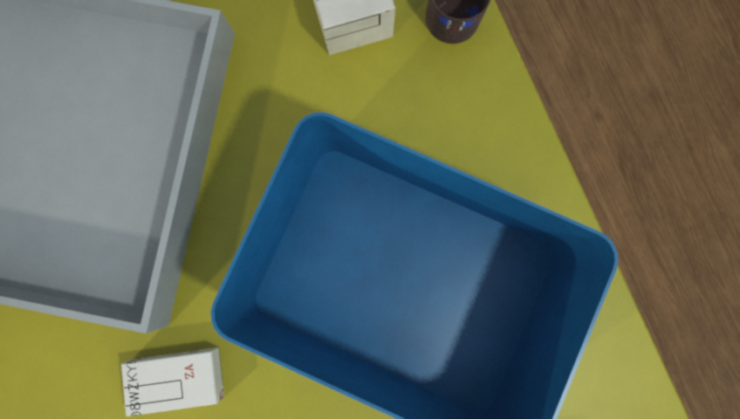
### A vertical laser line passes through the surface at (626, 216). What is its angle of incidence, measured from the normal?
0°.

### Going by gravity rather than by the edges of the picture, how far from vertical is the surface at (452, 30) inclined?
1°.

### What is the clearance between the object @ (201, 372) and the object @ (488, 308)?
4 centimetres.

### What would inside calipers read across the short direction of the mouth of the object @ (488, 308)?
14 centimetres.

